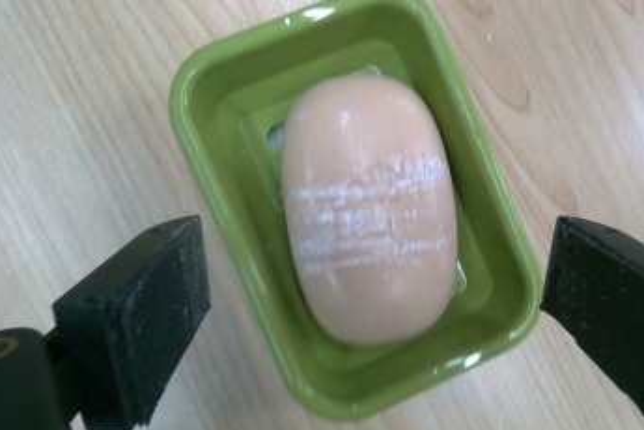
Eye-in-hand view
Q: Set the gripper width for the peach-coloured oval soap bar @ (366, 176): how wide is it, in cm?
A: 5.5cm
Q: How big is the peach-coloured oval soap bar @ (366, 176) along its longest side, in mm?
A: 89mm
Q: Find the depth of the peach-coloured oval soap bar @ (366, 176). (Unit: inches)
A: 5.0in
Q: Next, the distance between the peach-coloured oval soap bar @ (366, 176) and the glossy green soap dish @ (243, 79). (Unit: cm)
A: 5.7cm
